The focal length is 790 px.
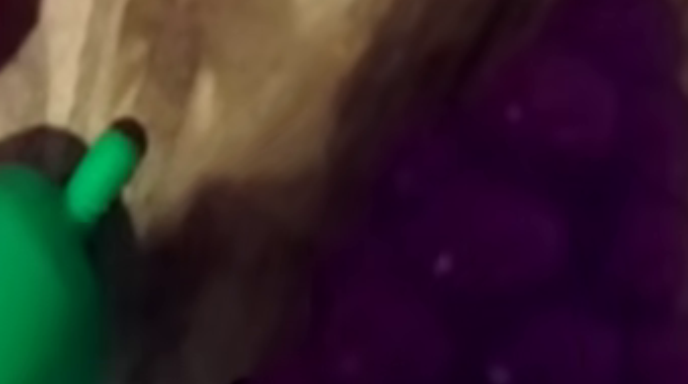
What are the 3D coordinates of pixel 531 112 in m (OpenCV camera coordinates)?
(0.021, -0.009, 0.089)

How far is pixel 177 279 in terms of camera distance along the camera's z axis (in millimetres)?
138

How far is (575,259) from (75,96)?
0.284 feet

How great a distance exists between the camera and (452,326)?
8.7cm

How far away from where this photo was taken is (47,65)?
12.7 cm

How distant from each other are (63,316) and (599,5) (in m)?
0.088

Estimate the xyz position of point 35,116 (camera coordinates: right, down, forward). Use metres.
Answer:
(-0.054, -0.013, 0.130)

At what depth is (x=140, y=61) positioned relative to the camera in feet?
0.408

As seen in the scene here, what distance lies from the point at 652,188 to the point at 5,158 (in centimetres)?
10.9

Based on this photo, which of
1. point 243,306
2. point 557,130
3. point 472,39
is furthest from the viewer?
point 243,306

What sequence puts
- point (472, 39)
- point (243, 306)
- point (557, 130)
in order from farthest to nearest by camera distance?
1. point (243, 306)
2. point (472, 39)
3. point (557, 130)

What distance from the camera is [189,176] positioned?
5.14 inches

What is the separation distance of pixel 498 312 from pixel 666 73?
1.46 inches

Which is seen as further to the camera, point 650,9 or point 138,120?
point 138,120

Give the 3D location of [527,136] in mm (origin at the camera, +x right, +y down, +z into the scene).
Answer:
(21, -7, 89)

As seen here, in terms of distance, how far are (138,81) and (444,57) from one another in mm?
50

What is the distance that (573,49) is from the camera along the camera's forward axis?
90mm

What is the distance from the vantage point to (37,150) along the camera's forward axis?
132mm

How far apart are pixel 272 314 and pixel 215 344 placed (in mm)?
13

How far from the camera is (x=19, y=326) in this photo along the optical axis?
10.8 cm

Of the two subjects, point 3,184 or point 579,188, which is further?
point 3,184

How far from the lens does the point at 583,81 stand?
88mm
